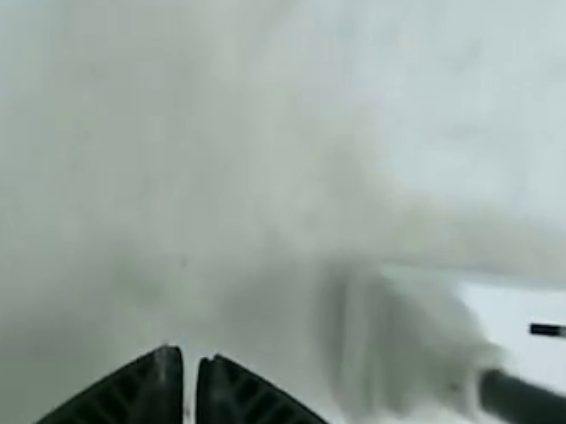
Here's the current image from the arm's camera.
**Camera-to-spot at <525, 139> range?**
approx. 16.5 centimeters

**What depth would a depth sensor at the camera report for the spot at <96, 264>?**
approx. 15.4 centimeters

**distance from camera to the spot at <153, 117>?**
approx. 16.0 centimeters

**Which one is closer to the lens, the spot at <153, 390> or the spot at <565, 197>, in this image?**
the spot at <153, 390>

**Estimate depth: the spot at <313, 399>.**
approx. 15.4 centimeters

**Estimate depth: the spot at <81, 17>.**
approx. 16.2 centimeters

